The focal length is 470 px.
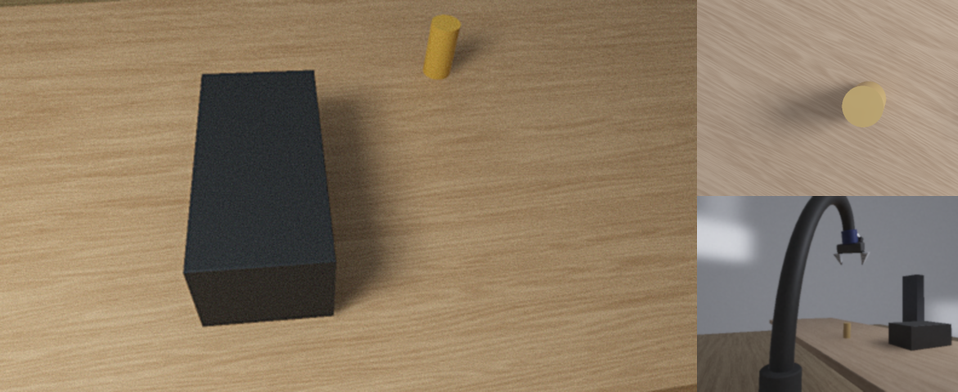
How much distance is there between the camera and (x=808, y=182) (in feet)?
1.542

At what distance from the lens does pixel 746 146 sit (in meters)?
0.476

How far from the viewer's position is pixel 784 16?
1.504 feet

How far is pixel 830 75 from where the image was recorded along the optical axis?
1.499 ft

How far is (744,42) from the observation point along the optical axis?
46.7cm
